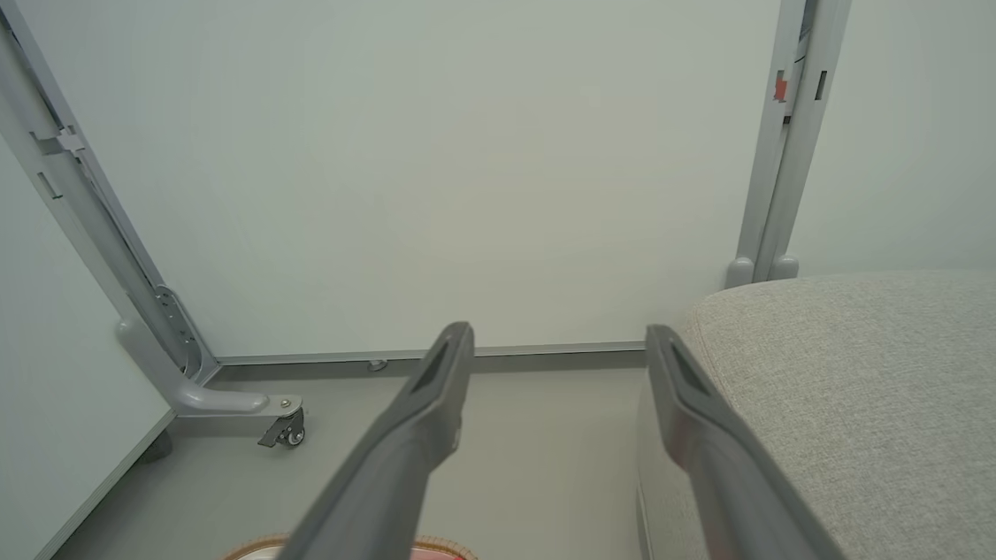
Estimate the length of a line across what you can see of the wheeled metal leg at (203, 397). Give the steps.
Real span: about 26.3 cm
Endpoints: (139, 367), (298, 443)
Span in the image = sqrt((298 - 139)^2 + (443 - 367)^2) = 176 px
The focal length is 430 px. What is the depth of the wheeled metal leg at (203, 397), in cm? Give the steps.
Depth = focal length * real span / span in the image = 430 * 26.3 / 176 = 64.3 cm
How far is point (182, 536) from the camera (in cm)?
59.8
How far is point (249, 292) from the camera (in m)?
0.735
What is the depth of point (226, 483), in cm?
66.9
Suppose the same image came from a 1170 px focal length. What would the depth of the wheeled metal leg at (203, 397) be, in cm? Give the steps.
Depth = focal length * real span / span in the image = 1170 * 26.3 / 176 = 174.8 cm
